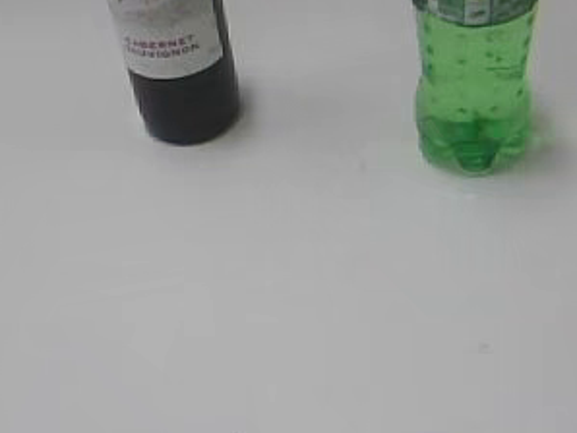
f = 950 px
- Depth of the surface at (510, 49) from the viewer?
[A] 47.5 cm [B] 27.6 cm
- A
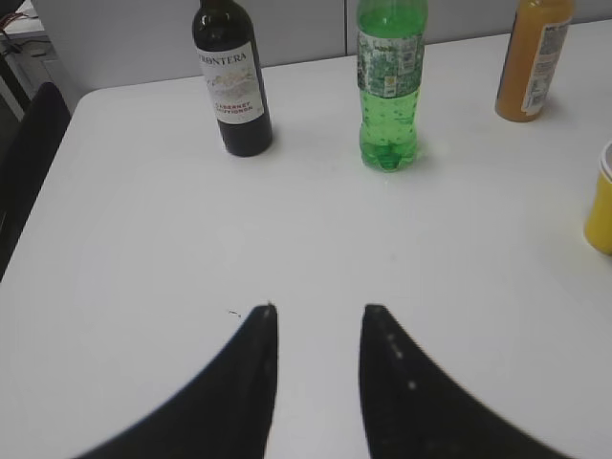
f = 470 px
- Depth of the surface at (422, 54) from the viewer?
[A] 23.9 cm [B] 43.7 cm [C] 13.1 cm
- B
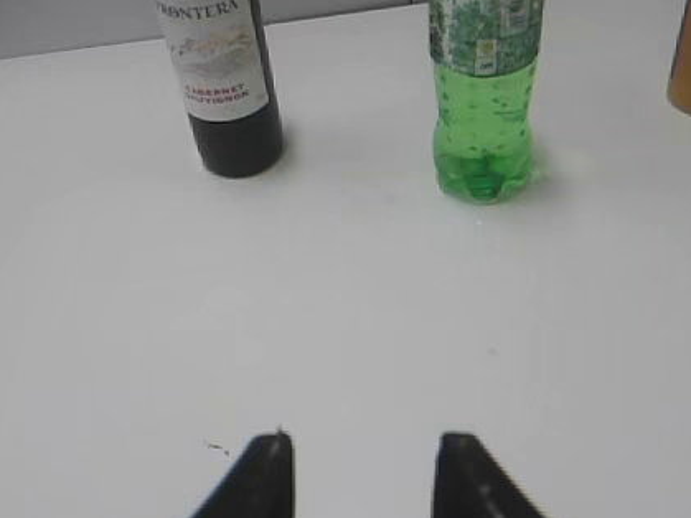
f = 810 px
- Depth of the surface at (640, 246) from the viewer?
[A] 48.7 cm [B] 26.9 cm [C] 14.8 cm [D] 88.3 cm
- A
